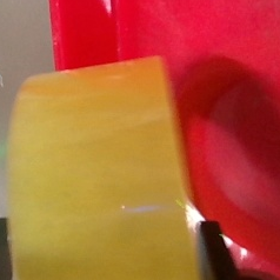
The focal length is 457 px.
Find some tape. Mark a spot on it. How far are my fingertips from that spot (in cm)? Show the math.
Where the fingertips would meet: pixel (106, 241), depth: about 16.4 cm
Tape: pixel (99, 180), depth: about 13.0 cm
Ahead = object depth - fingertip depth = 13.0 - 16.4 = -3.4 cm
Right of the fingertips: about 0.0 cm
Down from the fingertips: about -3.0 cm
Total distance = sqrt(ahead^2 + right^2 + down^2) = sqrt((-3.4)^2 + 0.0^2 + (-3.0)^2) = 4.5 cm
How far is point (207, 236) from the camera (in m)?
0.140
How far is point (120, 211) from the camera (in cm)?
12.6
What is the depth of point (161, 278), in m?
0.123
